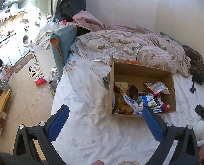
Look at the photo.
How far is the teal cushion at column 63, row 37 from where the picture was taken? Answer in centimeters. 43.3 centimeters
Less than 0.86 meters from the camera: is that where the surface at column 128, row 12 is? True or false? false
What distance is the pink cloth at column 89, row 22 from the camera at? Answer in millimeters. 822 millimeters
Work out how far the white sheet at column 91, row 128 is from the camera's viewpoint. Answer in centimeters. 27.2 centimeters
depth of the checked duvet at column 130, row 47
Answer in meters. 0.573 meters
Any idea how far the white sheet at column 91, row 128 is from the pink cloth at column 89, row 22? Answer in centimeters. 103.9 centimeters
